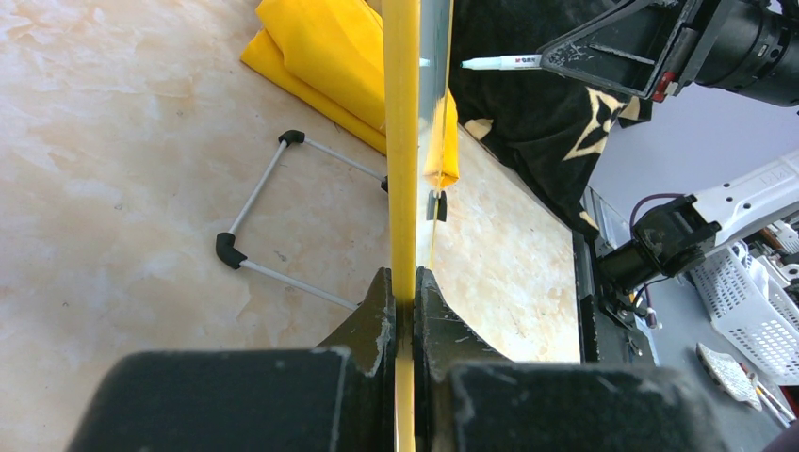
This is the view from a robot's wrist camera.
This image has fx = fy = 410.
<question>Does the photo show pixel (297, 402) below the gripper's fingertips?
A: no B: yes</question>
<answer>B</answer>
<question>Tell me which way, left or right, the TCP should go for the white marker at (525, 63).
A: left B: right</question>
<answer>B</answer>
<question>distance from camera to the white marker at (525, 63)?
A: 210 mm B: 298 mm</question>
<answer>B</answer>
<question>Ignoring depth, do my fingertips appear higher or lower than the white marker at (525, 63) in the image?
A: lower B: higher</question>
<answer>A</answer>
